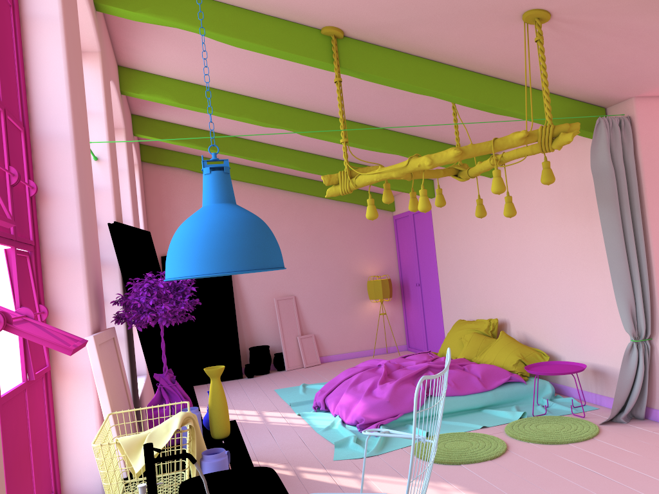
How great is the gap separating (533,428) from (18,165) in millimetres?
4679

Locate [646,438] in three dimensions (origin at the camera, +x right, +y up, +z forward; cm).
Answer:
(265, -155, 477)

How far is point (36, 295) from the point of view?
2628 mm

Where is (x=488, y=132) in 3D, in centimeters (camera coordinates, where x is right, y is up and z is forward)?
(183, 139, 658)

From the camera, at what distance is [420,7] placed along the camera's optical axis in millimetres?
4173

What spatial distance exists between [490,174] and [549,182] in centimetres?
324

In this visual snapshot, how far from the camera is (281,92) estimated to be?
20.7 feet

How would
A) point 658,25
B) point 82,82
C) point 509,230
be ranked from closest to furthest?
point 82,82
point 658,25
point 509,230

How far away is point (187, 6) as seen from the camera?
4.46m

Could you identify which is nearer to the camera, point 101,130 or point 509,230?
point 101,130

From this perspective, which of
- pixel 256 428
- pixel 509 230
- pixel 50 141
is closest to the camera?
pixel 50 141

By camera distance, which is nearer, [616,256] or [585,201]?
[616,256]

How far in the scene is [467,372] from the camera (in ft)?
20.8

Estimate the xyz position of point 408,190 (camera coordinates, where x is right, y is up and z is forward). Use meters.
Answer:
(1.25, 0.99, 9.00)

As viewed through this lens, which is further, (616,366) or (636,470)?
(616,366)

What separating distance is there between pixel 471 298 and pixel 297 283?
3361 mm

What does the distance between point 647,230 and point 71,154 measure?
4.71 m

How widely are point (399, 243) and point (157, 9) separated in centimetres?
711

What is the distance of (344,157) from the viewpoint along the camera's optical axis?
4682 millimetres

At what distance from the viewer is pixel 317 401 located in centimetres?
676

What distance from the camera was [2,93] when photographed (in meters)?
2.38

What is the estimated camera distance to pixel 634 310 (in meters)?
5.10

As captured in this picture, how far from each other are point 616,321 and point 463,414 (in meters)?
1.80
